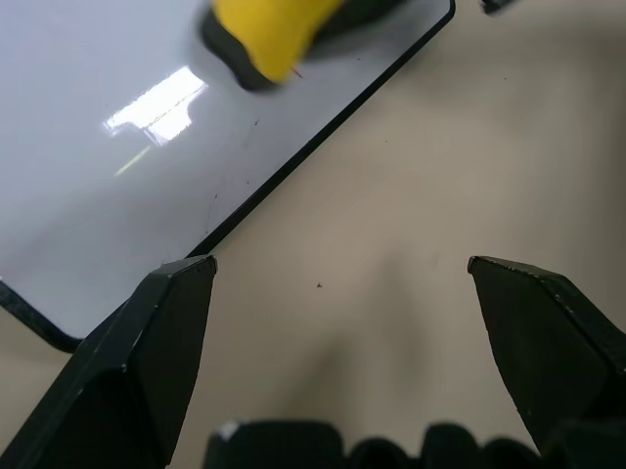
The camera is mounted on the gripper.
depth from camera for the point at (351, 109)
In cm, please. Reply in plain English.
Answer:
The point at (351, 109) is at a depth of 19 cm.
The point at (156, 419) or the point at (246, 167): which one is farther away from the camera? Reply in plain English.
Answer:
Measured from the camera, the farther of the point at (156, 419) and the point at (246, 167) is the point at (246, 167).
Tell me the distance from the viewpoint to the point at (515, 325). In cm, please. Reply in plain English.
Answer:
The point at (515, 325) has a depth from the camera of 8 cm.
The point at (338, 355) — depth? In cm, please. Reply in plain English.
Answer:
The point at (338, 355) has a depth from the camera of 14 cm.
